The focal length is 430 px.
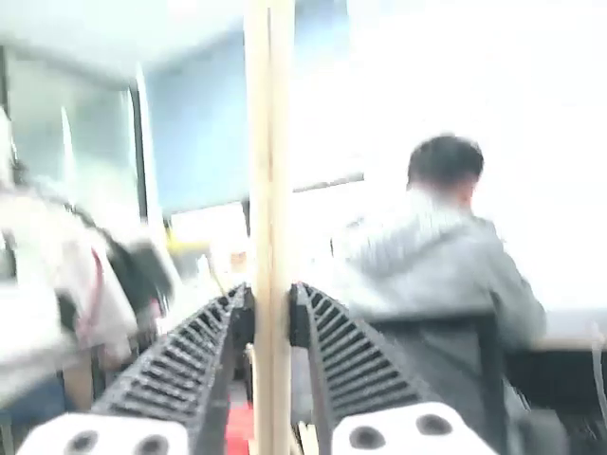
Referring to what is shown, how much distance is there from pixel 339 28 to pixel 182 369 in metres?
2.681

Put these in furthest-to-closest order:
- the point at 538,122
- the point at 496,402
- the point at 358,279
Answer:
the point at 538,122
the point at 358,279
the point at 496,402

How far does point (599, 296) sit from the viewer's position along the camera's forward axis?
5.471ft

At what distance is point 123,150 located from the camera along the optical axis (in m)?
3.316

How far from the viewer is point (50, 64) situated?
121.48 inches

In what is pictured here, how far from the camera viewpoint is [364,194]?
93.33 inches

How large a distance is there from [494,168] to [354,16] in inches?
46.26

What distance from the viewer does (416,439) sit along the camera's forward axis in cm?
7.3

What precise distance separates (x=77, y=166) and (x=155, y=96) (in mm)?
776

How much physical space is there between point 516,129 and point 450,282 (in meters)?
1.360

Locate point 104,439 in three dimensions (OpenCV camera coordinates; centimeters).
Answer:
(-3.2, 3.6, 7.2)

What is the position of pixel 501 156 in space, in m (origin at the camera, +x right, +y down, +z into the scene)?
(0.914, -0.297, 1.947)

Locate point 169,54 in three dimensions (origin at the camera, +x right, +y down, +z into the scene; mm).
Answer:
(-971, -1271, 3262)

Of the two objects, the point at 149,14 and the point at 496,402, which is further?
the point at 149,14

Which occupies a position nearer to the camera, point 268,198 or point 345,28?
point 268,198

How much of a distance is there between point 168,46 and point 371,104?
67.06 inches

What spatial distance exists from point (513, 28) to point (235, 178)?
1.767 metres

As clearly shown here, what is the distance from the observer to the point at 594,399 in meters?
1.214

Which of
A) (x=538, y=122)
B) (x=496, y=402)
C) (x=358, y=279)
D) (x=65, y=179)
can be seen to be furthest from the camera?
(x=65, y=179)

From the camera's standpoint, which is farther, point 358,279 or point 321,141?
point 321,141

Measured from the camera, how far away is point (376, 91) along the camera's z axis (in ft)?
7.748

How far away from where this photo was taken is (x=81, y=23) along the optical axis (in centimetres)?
285.4

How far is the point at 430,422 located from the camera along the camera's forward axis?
79 mm
